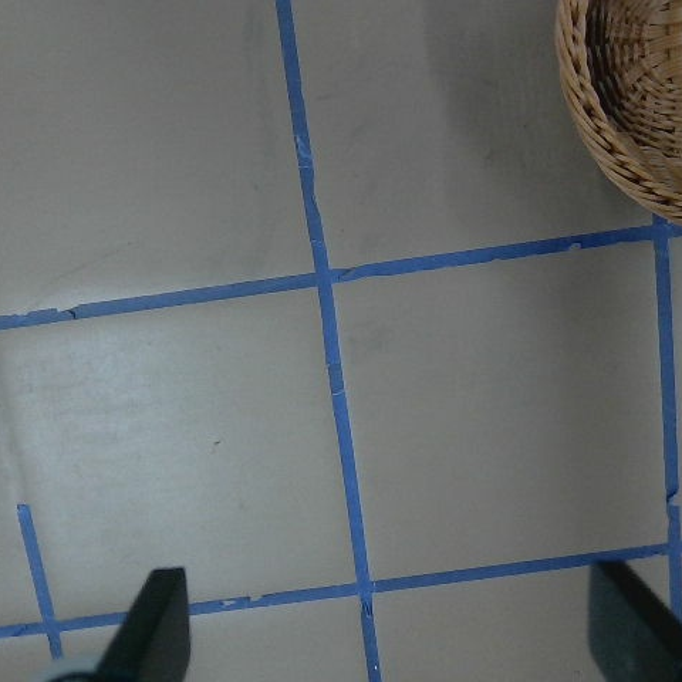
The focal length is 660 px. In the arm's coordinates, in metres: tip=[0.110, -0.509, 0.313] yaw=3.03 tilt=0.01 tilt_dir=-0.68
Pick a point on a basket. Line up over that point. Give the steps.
Basket: pixel (675, 85)
Where the gripper would land: (355, 374)
Gap right in the image ≈ 0.210 m
Gap up in the image ≈ 0.189 m
Image right, in the arm's axes = (cos(yaw), sin(yaw)) = (cos(3.03), sin(3.03)) = (-0.994, 0.111)
Image up, in the arm's axes = (-sin(yaw), cos(yaw)) = (-0.111, -0.994)
Move = gap right · image right + gap up · image up = 0.210 · (-0.994, 0.111) + 0.189 · (-0.111, -0.994) = (-0.230, -0.165) m
New position = tip + move = (0.110, -0.509) + (-0.230, -0.165) = (-0.120, -0.674) m
Length of the move = √((-0.230)² + (-0.165)²) = 0.283 m
Lined up to begin with (within 0.02 m)? 0.283 ≥ 0.02, so no
